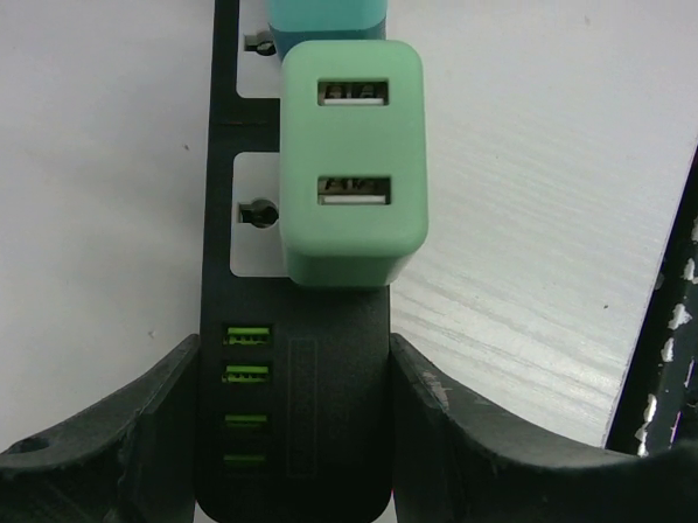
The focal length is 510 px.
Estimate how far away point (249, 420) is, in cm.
12.4
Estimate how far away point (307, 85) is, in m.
0.089
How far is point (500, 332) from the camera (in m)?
0.170
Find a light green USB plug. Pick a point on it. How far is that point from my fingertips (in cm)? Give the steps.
Where the fingertips would meet: at (296, 345), depth ≈ 14.9 cm
Light green USB plug: at (355, 207), depth ≈ 8.5 cm
Ahead = object depth − fingertip depth = 8.5 − 14.9 = -6.4 cm
Right of the fingertips ≈ 1.1 cm
Down from the fingertips ≈ -3.1 cm
Total distance = √(ahead² + right² + down²) = √((-6.4)² + 1.1² + (-3.1)²) = 7.2 cm
